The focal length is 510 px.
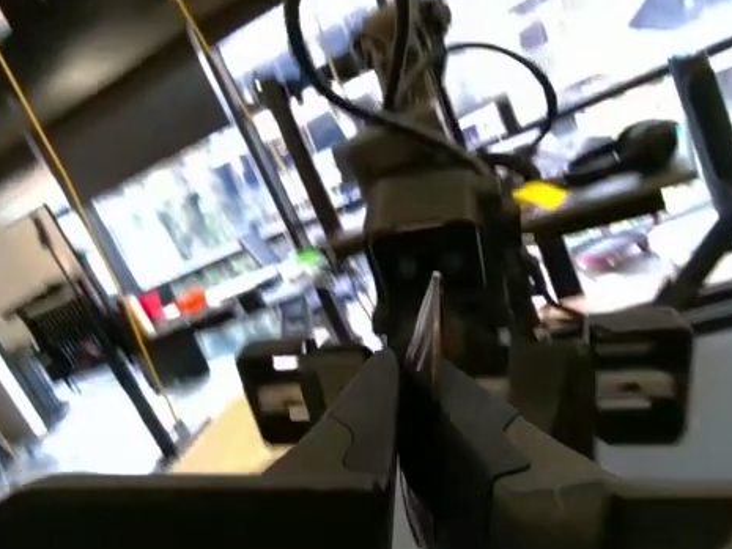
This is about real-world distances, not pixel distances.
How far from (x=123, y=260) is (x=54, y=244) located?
1252mm

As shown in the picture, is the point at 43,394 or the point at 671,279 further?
the point at 43,394

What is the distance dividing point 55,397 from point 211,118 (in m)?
2.732

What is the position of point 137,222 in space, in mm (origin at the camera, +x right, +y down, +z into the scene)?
(-1563, -355, 3446)

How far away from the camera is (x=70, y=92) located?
3.242m

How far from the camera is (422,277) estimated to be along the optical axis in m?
0.209

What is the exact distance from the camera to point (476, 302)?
207 mm

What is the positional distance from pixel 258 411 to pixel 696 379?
0.393 metres

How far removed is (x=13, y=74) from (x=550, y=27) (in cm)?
333.4

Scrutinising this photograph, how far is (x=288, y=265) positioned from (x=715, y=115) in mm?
1799

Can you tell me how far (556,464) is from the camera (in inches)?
2.39

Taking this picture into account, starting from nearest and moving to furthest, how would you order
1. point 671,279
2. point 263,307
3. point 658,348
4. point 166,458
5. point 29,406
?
point 658,348 < point 671,279 < point 263,307 < point 166,458 < point 29,406

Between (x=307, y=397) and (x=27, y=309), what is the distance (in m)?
2.531

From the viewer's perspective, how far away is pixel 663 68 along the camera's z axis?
8.814ft

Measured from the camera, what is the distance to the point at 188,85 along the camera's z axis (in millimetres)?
3082

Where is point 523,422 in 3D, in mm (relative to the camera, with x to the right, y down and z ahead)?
(22, 21, 73)

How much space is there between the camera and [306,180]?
3.959ft

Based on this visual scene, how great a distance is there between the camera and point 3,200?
141.08 inches

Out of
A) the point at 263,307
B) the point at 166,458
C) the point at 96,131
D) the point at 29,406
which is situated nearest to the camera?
the point at 263,307

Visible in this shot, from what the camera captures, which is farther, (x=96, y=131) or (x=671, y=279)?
(x=96, y=131)

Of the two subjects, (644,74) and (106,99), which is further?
(106,99)

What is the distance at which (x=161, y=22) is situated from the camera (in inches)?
117.41

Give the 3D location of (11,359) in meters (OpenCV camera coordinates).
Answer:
(-2.797, 0.671, 3.910)
